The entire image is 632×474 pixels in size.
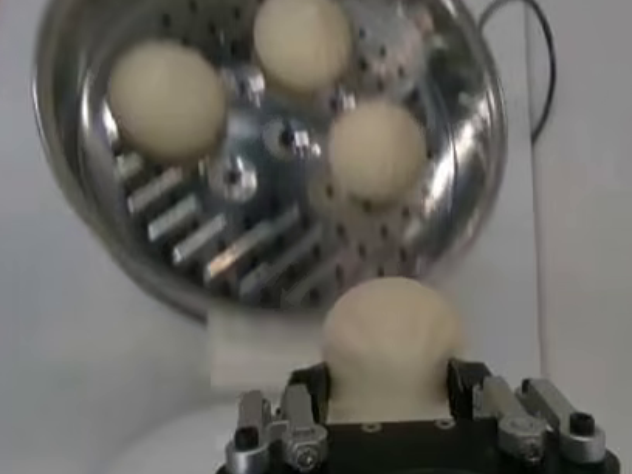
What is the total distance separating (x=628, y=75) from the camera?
69.9 centimetres

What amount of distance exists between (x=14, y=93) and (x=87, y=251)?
0.168m

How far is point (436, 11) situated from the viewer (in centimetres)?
38.7

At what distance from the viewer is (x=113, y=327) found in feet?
1.588

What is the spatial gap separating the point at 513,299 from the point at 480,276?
0.163 ft

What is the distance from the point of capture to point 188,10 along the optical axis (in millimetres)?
402

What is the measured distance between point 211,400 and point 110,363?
0.096m

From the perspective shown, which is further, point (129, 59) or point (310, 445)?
point (129, 59)

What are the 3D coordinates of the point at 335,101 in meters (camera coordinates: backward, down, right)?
(-0.414, -0.108, 0.016)

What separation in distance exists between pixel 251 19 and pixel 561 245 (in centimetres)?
44.2

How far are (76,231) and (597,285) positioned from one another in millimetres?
588

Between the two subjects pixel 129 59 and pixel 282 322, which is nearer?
pixel 282 322

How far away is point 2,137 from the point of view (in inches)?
19.82

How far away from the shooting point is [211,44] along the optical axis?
40.3cm

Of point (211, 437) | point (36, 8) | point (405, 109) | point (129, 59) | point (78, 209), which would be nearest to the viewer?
point (78, 209)

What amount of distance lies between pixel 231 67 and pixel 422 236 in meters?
0.195

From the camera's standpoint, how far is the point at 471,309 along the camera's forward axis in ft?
1.878

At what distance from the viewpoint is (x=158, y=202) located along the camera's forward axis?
36.9 centimetres

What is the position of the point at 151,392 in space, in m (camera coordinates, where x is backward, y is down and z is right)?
(-0.477, 0.143, -0.150)

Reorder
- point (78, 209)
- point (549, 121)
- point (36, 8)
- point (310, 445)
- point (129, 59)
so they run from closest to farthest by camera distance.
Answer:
point (310, 445)
point (78, 209)
point (129, 59)
point (36, 8)
point (549, 121)

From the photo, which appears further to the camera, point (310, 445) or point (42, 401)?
point (42, 401)

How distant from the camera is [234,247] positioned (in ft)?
1.225

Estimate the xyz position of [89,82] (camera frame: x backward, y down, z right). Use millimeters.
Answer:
(-351, -100, -147)
